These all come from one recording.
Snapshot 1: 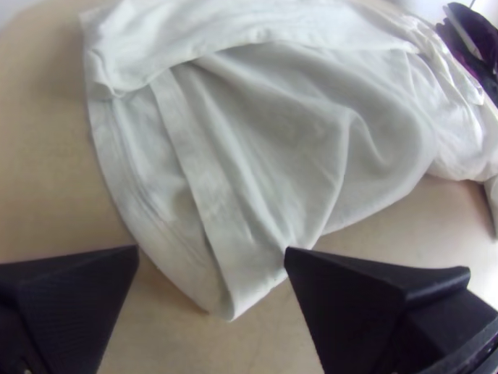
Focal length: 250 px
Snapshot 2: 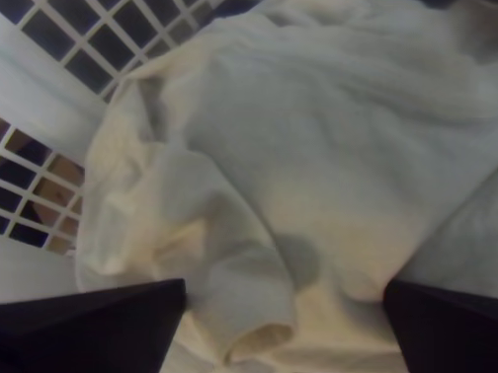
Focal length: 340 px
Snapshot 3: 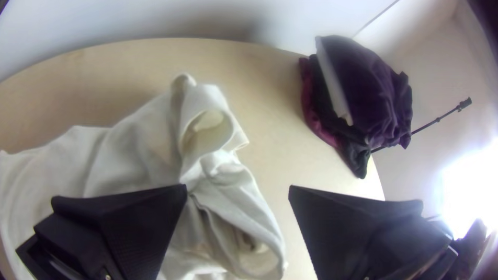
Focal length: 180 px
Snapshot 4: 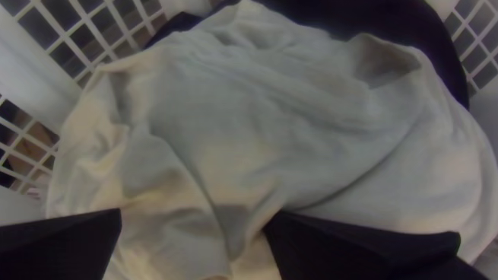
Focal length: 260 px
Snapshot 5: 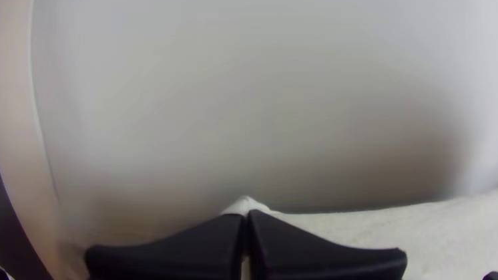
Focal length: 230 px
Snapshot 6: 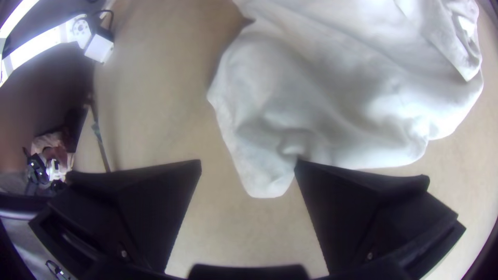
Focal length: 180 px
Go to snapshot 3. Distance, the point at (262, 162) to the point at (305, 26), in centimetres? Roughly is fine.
52 centimetres.
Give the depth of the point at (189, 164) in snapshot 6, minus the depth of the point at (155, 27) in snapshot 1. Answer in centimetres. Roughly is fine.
-8 centimetres.
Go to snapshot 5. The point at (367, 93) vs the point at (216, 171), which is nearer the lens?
The point at (367, 93).
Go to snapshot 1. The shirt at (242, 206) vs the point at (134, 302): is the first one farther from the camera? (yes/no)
Yes.
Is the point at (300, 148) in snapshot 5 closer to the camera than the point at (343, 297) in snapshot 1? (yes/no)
No.
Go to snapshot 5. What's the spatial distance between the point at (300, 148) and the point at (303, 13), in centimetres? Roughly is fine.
18 centimetres.
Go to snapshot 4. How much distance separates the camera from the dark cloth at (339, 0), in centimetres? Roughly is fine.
20 centimetres.
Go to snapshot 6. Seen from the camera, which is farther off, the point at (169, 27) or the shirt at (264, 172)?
The point at (169, 27).
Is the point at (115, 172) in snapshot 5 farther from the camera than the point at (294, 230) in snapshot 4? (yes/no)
Yes.
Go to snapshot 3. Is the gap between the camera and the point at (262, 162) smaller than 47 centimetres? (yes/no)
Yes.
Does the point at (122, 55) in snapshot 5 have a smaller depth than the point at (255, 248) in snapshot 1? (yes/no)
No.
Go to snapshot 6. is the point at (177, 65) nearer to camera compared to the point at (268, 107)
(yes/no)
No.
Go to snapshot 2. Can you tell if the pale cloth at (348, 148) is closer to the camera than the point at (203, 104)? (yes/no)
Yes.
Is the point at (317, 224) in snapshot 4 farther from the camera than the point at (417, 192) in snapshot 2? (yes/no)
No.
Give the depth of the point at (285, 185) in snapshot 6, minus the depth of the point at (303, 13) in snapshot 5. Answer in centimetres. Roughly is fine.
-13 centimetres.
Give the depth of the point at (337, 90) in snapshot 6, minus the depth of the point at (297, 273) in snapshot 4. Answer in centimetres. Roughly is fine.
3 centimetres.
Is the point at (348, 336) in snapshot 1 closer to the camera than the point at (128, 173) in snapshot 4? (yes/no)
Yes.
